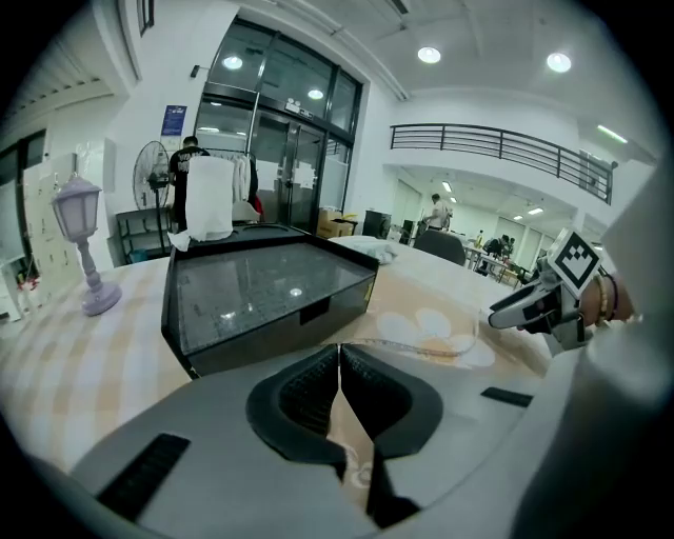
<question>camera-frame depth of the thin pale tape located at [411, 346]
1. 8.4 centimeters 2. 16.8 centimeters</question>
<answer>2</answer>
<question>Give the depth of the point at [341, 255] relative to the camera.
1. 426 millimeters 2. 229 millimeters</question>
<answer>2</answer>
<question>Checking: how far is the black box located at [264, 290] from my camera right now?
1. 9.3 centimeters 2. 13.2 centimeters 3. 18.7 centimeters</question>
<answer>2</answer>
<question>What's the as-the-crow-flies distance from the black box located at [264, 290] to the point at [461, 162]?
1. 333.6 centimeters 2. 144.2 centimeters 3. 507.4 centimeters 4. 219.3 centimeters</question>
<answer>3</answer>
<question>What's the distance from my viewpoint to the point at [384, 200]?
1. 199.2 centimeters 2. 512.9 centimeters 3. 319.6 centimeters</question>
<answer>2</answer>
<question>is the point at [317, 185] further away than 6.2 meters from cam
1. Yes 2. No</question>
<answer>2</answer>
